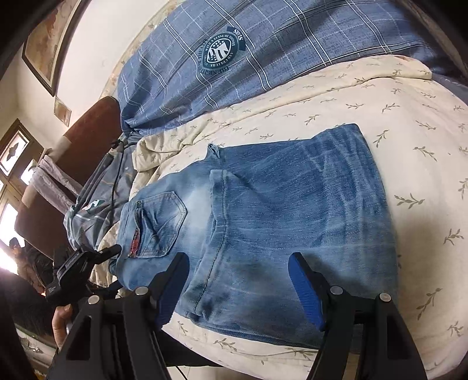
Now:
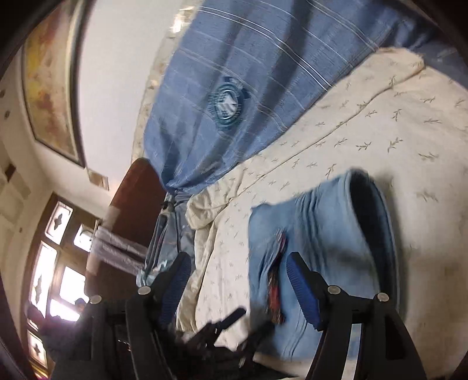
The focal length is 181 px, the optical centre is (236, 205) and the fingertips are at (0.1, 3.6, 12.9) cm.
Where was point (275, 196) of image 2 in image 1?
[237, 140]
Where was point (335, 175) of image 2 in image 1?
[319, 125]
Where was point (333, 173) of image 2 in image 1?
[314, 122]
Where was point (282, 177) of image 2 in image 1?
[251, 124]
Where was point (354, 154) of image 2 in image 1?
[342, 111]
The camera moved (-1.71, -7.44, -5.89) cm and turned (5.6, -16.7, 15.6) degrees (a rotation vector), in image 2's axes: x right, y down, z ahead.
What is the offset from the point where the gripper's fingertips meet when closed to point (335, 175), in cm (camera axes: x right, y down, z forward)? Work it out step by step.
Match in image 1: (319, 125)
Lens distortion: too large to triangulate
Estimated depth ≈ 23.2 cm
Right of the camera ≈ 14.4 cm
Down from the camera ≈ -4.3 cm
Offset = (right, down, depth) - fingertips = (14.4, -4.3, 23.2) - (0.1, 3.6, 12.9) = (14.3, -7.9, 10.3) cm
Between the fingers? no
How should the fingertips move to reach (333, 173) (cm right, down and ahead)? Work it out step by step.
Match in image 1: (314, 122)
Lens distortion: too large to triangulate
Estimated depth ≈ 23.7 cm
Right of the camera ≈ 14.4 cm
Down from the camera ≈ -4.7 cm
Offset = (right, down, depth) - fingertips = (14.4, -4.7, 23.7) - (0.1, 3.6, 12.9) = (14.3, -8.3, 10.8) cm
Between the fingers? no
